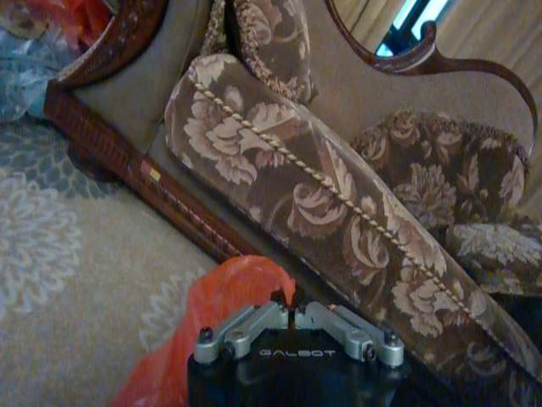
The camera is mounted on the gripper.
**Question:** How far is pixel (423,295) from me, looking through this camera?
**Answer:** From the viewpoint of this photo, pixel (423,295) is 28.7 inches away.

**Question:** Which is closer: pixel (370,20), pixel (120,93)?
**Answer:** When pixel (370,20) and pixel (120,93) are compared by distance to the camera, the closer is pixel (120,93).

**Question:** What's the distance between pixel (332,272) and pixel (75,156)?
**Answer:** The estimated distance from pixel (75,156) to pixel (332,272) is 30.5 inches.

**Question:** Check whether pixel (75,156) lies at a greater depth than pixel (439,53). Write 1 for yes and 0 for no.
**Answer:** 0

**Question:** What's farther from the viewpoint: pixel (423,180) or pixel (332,272)?
**Answer:** Measured from the camera, the farther of pixel (423,180) and pixel (332,272) is pixel (423,180).

**Question:** Between pixel (423,180) and pixel (370,20), what's the distance?
**Answer:** A straight line from pixel (423,180) to pixel (370,20) would be 39.3 inches long.

